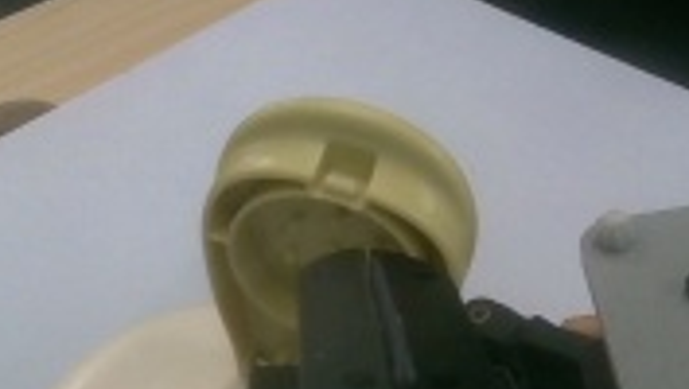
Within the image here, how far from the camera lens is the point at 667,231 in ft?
0.385

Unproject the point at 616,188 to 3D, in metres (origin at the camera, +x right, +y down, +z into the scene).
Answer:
(0.125, -0.002, 0.400)

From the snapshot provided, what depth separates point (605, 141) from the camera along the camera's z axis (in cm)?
42.9

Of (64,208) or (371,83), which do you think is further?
(371,83)

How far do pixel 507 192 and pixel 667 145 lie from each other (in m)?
0.105

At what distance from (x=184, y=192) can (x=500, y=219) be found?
134mm

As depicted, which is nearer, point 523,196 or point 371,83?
point 523,196

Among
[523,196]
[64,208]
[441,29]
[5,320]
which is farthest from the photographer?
[441,29]

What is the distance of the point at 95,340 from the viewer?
279 mm

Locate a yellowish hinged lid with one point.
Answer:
[340, 204]

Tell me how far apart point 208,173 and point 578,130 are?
0.189 m

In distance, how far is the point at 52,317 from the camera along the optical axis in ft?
0.930

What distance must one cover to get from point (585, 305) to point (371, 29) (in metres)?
0.209

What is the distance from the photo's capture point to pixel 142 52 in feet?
1.505

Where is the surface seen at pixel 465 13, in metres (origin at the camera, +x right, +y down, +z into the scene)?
(0.069, -0.104, 0.506)

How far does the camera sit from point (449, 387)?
0.079 m

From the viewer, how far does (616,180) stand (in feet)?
1.326

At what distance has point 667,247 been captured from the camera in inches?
4.54
